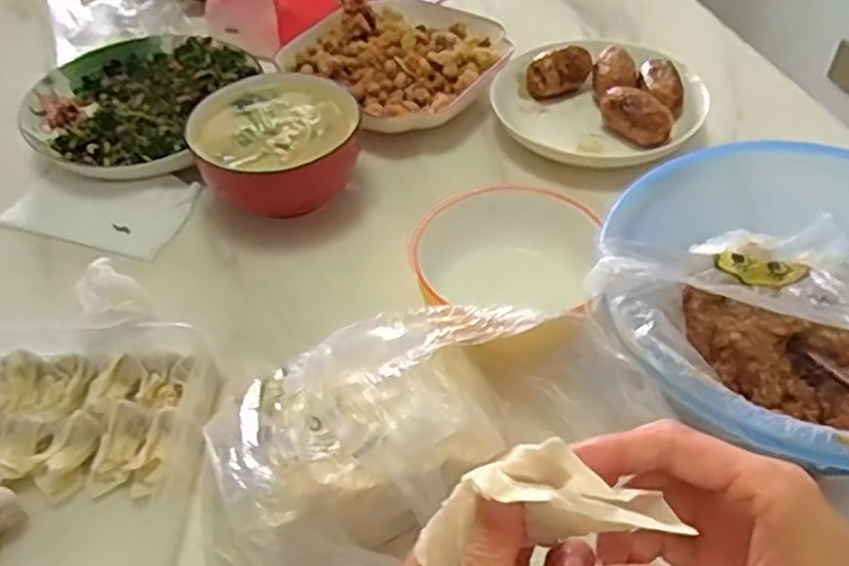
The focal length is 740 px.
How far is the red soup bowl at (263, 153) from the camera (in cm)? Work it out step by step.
Endpoints: (186, 142), (359, 142)
Real size ~ 13.5 cm
Size in pixels = 359 - 186 = 173 px
Distance = focal length * real size / size in pixels = 740 * 13.5 / 173 = 57.7 cm
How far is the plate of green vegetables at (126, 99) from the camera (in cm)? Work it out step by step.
Endpoints: (18, 115), (266, 69)
Real size ~ 22.1 cm
Size in pixels = sqrt((266 - 18)**2 + (115 - 69)**2) = 252 px
Distance = focal length * real size / size in pixels = 740 * 22.1 / 252 = 64.9 cm
